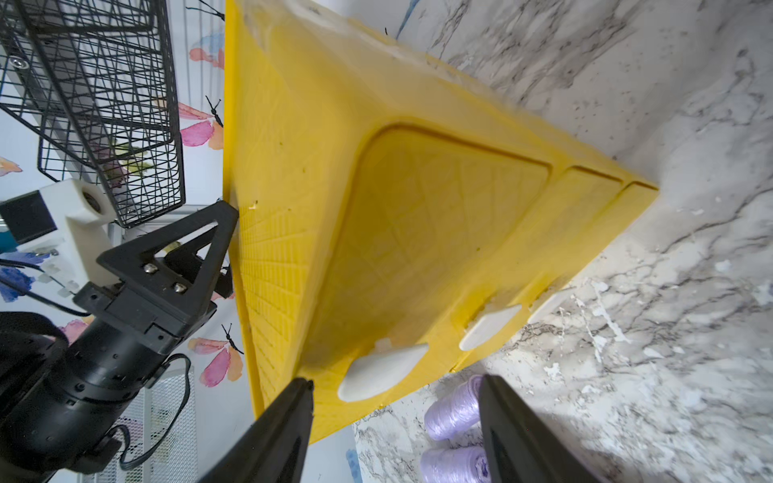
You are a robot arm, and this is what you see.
<question>What planar nudge makes the fingers point straight at the purple roll located at 452,415? Use m. Just the number. Positive means right and down.</question>
<answer>[0.068, 0.204]</answer>
<question>Forward gap along the approach axis between gripper tips and the purple roll located at 452,415? Use m. Just the number.</question>
<answer>0.123</answer>
